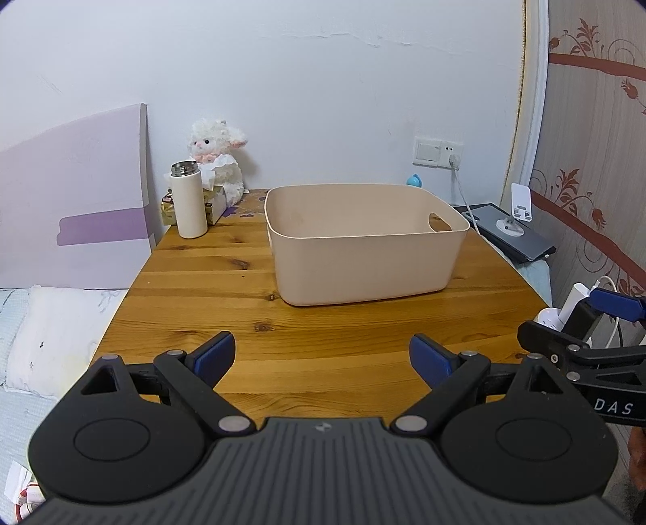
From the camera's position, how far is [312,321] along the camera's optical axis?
0.398 meters

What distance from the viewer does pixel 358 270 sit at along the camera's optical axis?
385 mm

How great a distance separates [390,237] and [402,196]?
22.3 centimetres

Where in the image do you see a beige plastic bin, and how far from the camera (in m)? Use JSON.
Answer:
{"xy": [363, 263], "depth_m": 0.379}

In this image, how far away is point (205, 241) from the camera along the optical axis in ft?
1.873

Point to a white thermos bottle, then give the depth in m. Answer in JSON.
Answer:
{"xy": [188, 201], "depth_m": 0.536}

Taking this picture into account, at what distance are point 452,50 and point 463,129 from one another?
0.257 m

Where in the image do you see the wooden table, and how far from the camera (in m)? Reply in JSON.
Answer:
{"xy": [201, 291], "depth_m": 0.439}

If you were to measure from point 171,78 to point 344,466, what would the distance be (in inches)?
34.84

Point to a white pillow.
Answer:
(53,335)

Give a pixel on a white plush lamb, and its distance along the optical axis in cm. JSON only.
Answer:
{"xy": [220, 153], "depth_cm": 66.9}

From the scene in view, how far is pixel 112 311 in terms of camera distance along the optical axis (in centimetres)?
69.6

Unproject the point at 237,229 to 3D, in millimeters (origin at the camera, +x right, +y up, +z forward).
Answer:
(-185, 74, 623)

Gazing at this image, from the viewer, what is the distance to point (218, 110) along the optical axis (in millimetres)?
698

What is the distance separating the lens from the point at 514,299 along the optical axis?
449 mm

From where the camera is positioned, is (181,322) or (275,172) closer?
(181,322)

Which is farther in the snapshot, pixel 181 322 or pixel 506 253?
pixel 506 253

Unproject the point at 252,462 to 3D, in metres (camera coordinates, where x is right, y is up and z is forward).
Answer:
(-0.014, -0.038, 0.047)

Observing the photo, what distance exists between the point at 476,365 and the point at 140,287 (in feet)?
1.627

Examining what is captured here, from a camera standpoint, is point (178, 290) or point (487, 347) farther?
point (178, 290)

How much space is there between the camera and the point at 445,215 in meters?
0.474

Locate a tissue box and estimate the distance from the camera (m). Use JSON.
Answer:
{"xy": [213, 199], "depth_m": 0.620}

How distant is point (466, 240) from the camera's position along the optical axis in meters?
0.626
